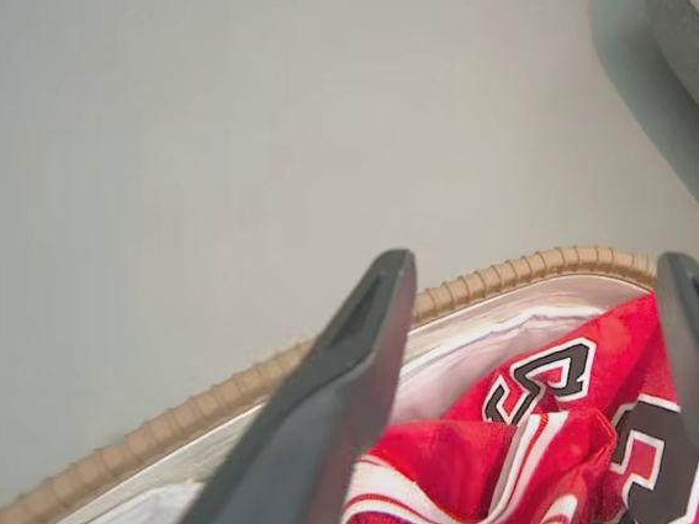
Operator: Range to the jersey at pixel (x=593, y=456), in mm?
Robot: 209
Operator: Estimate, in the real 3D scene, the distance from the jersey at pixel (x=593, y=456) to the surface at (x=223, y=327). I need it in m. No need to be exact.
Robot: 0.20
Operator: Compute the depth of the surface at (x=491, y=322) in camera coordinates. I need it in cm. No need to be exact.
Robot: 24
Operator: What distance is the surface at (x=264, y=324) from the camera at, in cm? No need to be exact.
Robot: 35
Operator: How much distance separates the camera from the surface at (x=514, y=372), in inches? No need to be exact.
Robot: 9
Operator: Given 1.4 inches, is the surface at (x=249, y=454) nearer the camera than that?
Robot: No
